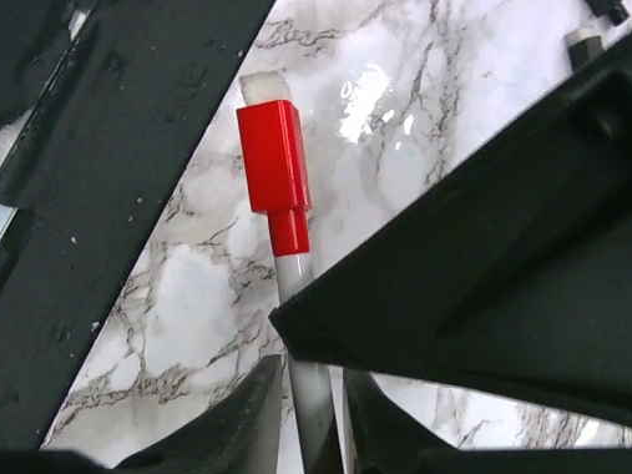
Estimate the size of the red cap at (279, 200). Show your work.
Physical size: about 3.3 cm
Opposite edges: (266, 103), (287, 254)
Size in the image = sqrt((287 - 266)^2 + (254 - 103)^2) = 152 px
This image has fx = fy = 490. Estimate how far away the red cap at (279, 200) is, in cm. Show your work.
Distance = focal length * physical size / size in the image = 490 * 3.3 / 152 = 10.6 cm
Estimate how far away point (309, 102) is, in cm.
23.2
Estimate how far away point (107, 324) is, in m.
0.208
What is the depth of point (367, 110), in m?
0.241
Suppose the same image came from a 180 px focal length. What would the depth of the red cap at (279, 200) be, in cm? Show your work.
Distance = focal length * physical size / size in the image = 180 * 3.3 / 152 = 3.9 cm
